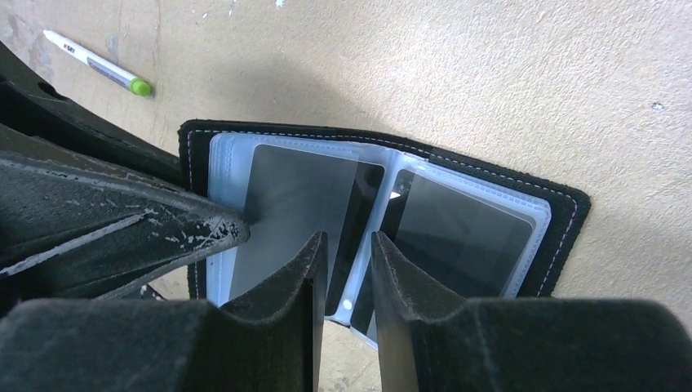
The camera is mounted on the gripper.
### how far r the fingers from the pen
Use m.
0.215 m

